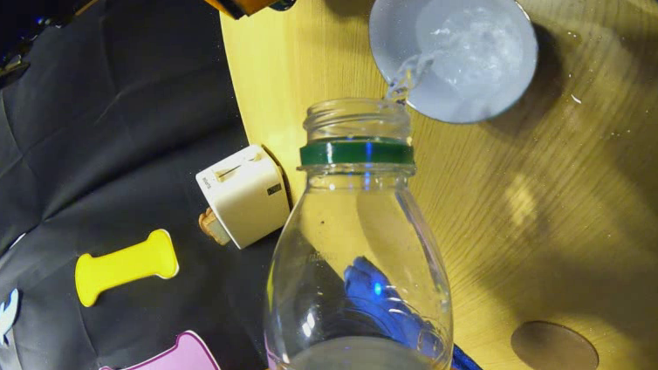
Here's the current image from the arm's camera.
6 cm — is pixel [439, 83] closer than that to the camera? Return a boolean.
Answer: False
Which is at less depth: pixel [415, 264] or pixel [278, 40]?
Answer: That would be pixel [415, 264].
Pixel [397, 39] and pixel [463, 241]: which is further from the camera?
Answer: Pixel [463, 241], I'd say.
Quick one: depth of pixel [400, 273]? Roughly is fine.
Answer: The camera is 7 cm from pixel [400, 273].
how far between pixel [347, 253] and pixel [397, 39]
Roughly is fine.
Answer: Roughly 10 cm.
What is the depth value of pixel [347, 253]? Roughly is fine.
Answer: The depth is 7 cm.
